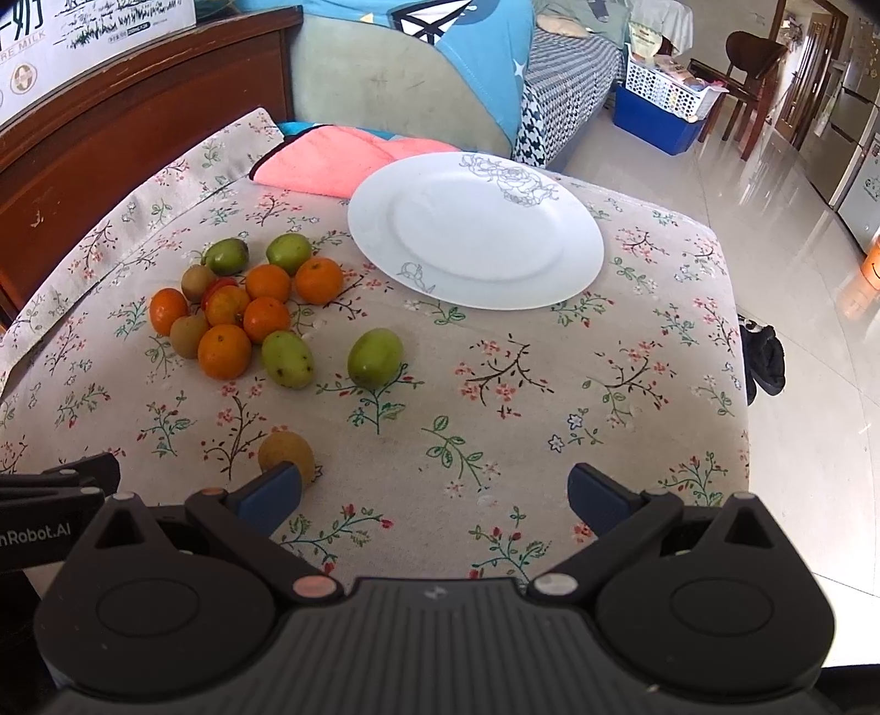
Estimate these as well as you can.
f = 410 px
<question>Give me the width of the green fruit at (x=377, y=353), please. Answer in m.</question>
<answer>About 0.028 m</answer>
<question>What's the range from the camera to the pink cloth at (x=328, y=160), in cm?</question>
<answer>About 34.6 cm</answer>
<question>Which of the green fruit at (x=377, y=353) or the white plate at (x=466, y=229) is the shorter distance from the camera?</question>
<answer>The green fruit</answer>
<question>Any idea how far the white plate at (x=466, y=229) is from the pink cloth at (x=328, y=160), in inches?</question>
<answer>About 6.2 in</answer>
